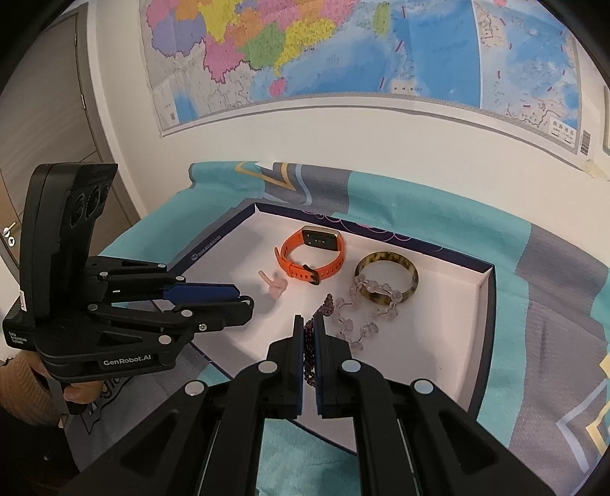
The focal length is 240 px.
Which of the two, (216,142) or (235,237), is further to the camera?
(216,142)

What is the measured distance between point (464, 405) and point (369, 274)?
14.7 cm

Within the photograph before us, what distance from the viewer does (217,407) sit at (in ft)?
0.204

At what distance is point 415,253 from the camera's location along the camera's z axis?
0.698 feet

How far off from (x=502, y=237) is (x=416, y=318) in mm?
163

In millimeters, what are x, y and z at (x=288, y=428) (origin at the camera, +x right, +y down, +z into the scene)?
(-12, 113, 133)

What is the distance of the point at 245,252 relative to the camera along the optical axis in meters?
0.274

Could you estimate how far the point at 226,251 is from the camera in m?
0.275

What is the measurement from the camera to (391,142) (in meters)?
0.249

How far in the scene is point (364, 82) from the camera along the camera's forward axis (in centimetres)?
21.3

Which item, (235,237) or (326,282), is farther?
(235,237)

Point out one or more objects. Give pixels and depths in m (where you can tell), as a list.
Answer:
- pink hair clip [276, 286]: 0.224 m
- clear bead bracelet [366, 317]
- orange smart band [313, 254]
- map [343, 57]
- shallow white box [439, 343]: 0.158 m
- dark red bead bracelet [310, 355]

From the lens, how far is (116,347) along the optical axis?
0.258 ft

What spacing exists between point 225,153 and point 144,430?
1.659 ft

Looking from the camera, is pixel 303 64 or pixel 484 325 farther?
pixel 303 64

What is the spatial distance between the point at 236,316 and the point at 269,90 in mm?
335

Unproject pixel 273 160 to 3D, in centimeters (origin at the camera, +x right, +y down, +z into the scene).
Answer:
(-5.6, -18.1, 37.9)

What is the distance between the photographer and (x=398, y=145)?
24.7 centimetres
